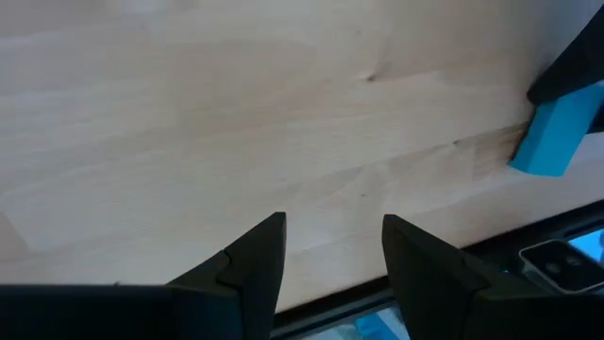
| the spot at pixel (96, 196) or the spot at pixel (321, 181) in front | the spot at pixel (96, 196) |
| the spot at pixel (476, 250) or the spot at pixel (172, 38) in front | the spot at pixel (172, 38) |
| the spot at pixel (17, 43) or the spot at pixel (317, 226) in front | the spot at pixel (17, 43) |
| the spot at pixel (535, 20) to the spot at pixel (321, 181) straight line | 6.3 in |
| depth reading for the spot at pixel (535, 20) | 7.1 in |
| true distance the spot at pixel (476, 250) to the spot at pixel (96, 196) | 10.2 in |
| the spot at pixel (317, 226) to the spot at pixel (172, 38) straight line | 5.1 in |
